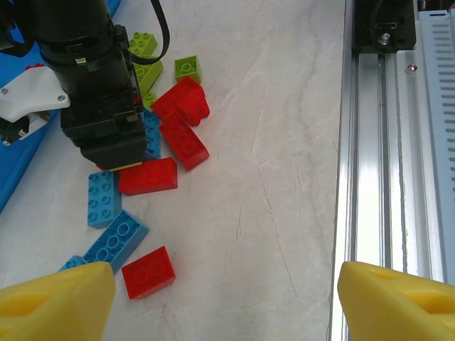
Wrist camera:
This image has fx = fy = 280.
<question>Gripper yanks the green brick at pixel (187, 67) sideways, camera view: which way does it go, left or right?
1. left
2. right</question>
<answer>2. right</answer>
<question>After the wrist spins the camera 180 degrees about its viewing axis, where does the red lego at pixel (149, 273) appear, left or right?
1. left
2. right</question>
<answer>2. right</answer>
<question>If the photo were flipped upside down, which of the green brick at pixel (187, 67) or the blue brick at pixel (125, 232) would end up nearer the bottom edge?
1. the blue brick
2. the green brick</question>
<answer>2. the green brick</answer>
